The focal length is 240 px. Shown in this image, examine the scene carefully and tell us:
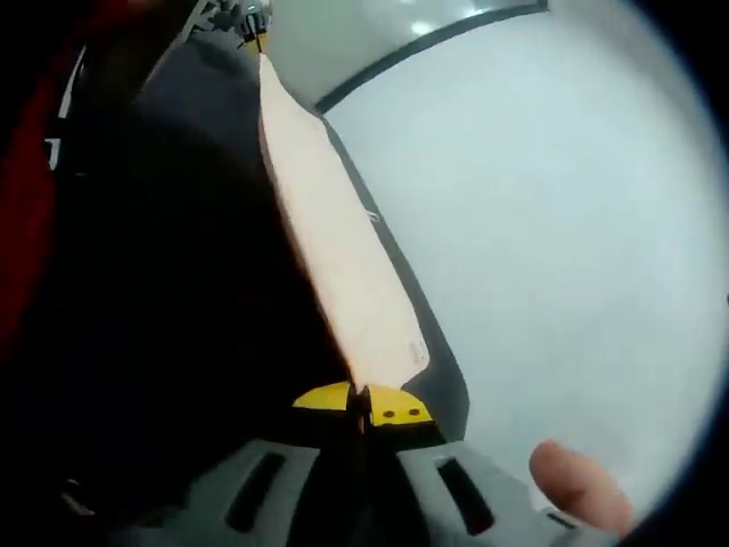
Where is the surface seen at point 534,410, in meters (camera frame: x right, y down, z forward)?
(0.480, 0.387, 0.462)

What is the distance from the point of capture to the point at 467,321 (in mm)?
600

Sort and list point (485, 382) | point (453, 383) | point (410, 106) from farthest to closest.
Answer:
1. point (410, 106)
2. point (485, 382)
3. point (453, 383)

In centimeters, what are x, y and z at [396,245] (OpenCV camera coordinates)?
(9.7, -7.9, 69.0)

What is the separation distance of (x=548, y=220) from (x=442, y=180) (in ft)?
1.12

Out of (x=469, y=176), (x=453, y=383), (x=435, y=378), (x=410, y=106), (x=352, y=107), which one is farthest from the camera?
(x=352, y=107)

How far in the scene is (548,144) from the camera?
499 mm

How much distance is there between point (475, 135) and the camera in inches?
24.34

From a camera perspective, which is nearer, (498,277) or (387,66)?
(498,277)

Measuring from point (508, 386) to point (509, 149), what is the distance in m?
0.69

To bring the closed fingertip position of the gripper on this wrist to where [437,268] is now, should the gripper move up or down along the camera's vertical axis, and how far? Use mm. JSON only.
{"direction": "up", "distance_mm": 68}

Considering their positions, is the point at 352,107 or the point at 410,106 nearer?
the point at 410,106

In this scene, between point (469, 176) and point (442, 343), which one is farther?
point (469, 176)

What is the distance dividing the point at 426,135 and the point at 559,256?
0.57 m

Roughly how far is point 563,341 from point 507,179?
481mm

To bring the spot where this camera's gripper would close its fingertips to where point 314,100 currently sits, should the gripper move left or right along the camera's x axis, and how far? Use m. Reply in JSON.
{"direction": "left", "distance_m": 0.242}

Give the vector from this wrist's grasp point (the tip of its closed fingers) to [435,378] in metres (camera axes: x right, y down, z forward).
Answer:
(0.120, 0.137, 0.266)

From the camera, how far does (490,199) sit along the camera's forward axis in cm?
59.3

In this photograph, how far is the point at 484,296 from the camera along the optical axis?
1.917 feet

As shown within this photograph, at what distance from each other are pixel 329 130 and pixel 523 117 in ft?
2.38

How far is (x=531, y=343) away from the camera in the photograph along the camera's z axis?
0.51m

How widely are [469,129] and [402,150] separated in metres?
0.25

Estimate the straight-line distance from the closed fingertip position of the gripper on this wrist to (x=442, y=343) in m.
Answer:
0.48

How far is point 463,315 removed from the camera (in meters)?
0.61

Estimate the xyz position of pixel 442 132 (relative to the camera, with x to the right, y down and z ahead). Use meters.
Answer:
(0.264, -0.468, 0.674)

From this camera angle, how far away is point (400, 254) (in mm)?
659

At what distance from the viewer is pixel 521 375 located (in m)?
0.51
